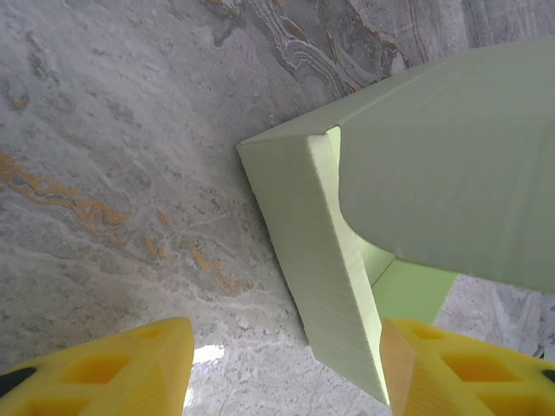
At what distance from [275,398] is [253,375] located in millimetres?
19

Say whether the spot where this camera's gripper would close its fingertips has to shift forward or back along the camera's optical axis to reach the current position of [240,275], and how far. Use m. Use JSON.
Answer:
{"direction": "forward", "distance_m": 0.035}

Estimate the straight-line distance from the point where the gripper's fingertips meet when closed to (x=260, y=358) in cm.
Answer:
5.2

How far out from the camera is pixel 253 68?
0.13 m

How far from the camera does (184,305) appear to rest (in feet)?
0.37

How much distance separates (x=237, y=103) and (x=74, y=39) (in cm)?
5.3

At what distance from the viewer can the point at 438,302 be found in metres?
0.17

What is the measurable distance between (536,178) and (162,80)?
9.9 cm

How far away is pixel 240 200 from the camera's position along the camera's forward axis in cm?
12.7

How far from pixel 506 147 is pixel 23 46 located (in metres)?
0.11

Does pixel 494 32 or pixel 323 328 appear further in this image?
pixel 494 32

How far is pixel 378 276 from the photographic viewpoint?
189 mm

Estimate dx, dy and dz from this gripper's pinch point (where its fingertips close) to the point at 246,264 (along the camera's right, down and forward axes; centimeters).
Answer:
(-1.5, -1.4, 3.7)

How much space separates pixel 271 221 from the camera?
0.13m

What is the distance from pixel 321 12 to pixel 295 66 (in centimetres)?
3.4

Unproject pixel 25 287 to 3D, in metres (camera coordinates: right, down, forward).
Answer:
(-0.062, 0.019, 0.082)

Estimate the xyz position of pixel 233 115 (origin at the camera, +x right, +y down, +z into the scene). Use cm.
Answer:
(-1.7, -3.4, 12.3)

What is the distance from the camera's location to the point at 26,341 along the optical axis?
0.270 feet

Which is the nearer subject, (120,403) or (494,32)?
(120,403)

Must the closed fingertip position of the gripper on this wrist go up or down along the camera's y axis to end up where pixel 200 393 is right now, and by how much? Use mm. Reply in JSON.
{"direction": "down", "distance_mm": 30}

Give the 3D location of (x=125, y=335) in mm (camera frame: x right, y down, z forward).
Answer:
(-36, 29, 77)

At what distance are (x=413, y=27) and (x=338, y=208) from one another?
184 mm

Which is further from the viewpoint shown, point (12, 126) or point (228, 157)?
point (228, 157)

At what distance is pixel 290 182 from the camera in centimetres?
10.5

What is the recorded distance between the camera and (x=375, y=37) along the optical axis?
189 mm

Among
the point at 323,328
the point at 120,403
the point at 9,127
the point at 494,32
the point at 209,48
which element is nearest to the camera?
the point at 120,403

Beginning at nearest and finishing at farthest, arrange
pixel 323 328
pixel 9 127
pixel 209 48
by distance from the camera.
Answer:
1. pixel 9 127
2. pixel 209 48
3. pixel 323 328
